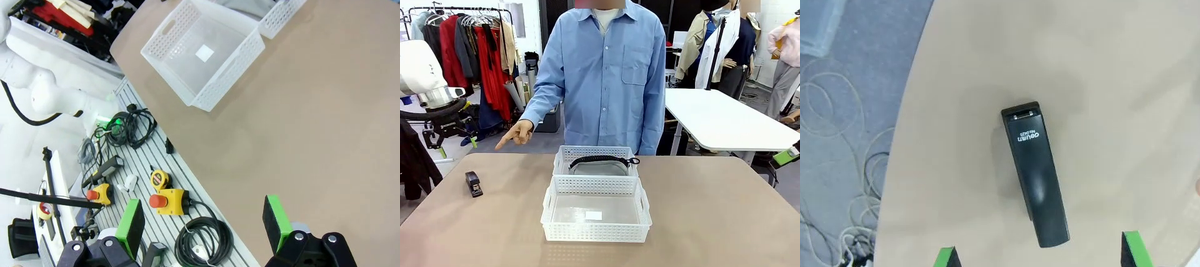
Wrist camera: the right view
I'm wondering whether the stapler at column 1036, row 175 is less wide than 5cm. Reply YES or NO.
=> YES
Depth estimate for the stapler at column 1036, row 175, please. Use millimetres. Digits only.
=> 220
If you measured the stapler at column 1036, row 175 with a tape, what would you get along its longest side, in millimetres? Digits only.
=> 118
